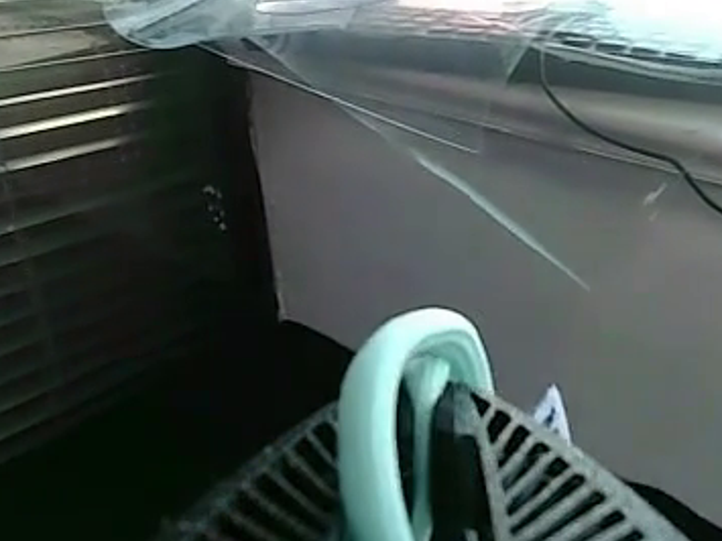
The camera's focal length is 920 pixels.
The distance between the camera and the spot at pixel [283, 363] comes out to thirty-three inches.
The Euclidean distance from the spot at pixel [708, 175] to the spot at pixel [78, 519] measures nineteen inches.
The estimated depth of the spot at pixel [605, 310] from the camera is twenty-two inches.
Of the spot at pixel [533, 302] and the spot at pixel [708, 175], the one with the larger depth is the spot at pixel [533, 302].
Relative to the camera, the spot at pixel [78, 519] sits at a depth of twenty-seven inches.
